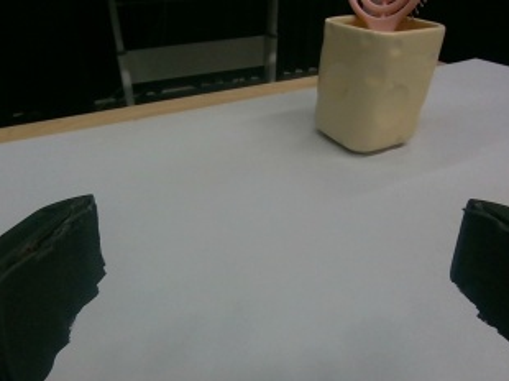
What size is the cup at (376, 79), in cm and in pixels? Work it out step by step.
True size ≈ 10.4 cm
Edges: (366, 151), (384, 31)
Size in the image = √((384 − 366)² + (151 − 31)²) = 121 px
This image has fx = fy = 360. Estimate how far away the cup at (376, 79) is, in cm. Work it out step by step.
Depth = focal length × true size ÷ size in the image = 360 × 10.4 ÷ 121 = 30.9 cm
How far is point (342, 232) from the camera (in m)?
0.25
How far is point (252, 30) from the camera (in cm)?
180.2
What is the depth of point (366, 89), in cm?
30.3
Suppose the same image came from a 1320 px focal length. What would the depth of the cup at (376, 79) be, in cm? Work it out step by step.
Depth = focal length × true size ÷ size in the image = 1320 × 10.4 ÷ 121 = 113.5 cm
